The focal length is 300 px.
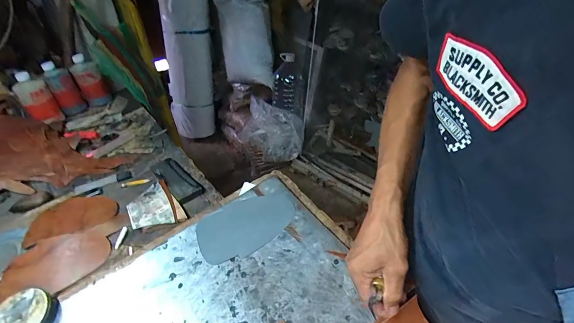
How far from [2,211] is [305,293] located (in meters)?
0.674

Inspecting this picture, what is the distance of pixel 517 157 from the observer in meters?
0.223

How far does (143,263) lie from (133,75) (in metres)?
0.720

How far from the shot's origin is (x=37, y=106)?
833mm

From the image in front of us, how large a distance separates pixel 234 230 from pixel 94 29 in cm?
76.4

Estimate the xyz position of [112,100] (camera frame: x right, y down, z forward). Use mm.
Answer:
(-569, -200, 989)

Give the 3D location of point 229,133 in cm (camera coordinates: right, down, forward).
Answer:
(-40.6, -19.5, 213.6)

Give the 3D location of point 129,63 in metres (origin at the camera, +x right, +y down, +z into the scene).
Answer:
(-0.516, -0.321, 0.993)

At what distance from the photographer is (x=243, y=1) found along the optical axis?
1816 mm

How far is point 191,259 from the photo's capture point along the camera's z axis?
18.68 inches

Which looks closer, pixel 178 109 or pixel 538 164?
pixel 538 164

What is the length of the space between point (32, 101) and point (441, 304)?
1034 millimetres

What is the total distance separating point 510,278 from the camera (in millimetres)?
264

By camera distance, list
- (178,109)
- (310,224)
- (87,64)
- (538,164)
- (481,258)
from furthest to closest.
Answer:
(178,109), (87,64), (310,224), (481,258), (538,164)

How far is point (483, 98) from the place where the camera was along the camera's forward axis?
0.232m

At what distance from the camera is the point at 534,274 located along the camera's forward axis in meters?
0.244

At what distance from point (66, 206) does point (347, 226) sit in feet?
4.042

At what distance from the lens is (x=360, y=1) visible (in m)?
1.483

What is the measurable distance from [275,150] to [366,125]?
0.551 m

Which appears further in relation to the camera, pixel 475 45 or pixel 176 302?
pixel 176 302

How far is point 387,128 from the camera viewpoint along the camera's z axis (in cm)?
42.4

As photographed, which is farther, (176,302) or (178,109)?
(178,109)

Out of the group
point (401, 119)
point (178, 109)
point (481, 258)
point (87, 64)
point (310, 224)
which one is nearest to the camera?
point (481, 258)
